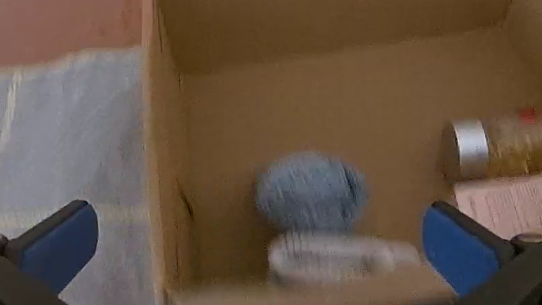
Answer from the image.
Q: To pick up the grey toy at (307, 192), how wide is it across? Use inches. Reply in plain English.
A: In reality, the grey toy at (307, 192) is 2.4 in wide.
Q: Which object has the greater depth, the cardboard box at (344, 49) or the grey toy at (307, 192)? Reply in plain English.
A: Between the cardboard box at (344, 49) and the grey toy at (307, 192), the greater distance from the camera belongs to the cardboard box.
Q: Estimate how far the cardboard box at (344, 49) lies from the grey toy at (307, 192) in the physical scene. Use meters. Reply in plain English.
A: A string stretched from the grey toy at (307, 192) to the cardboard box at (344, 49) would measure 0.174 m.
